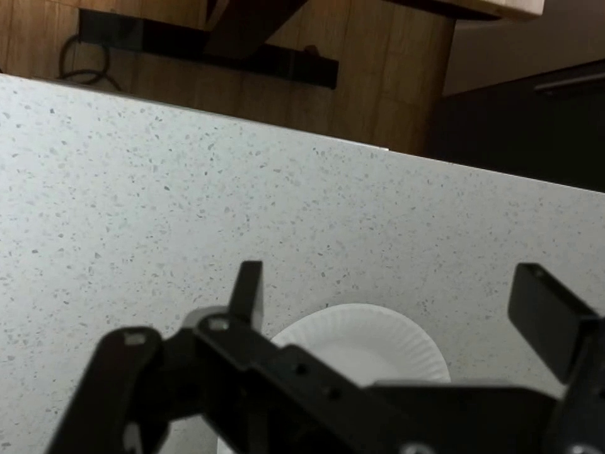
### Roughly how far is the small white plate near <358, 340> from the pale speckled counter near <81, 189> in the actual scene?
0.256 m

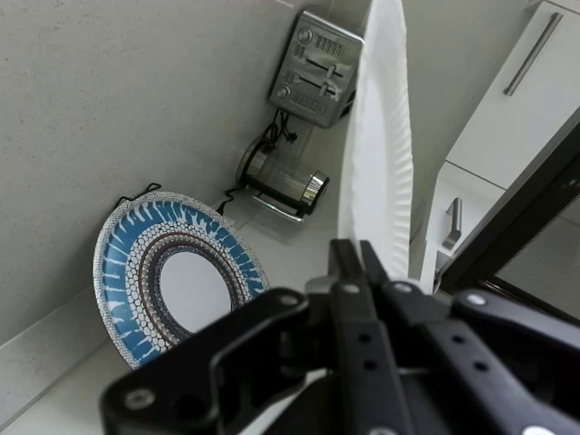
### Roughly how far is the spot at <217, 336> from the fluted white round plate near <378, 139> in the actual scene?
0.107 m

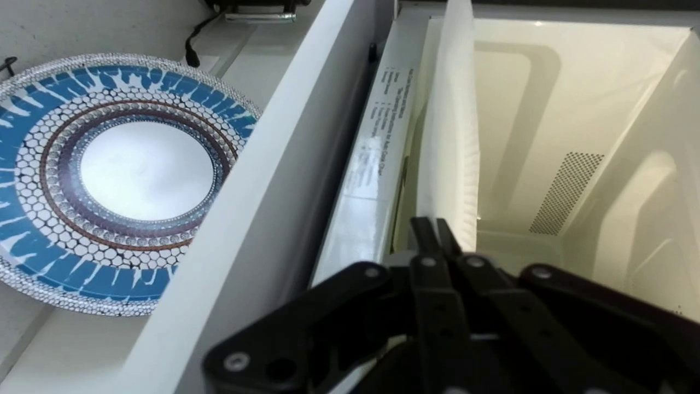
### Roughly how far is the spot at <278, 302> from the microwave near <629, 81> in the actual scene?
0.340 m

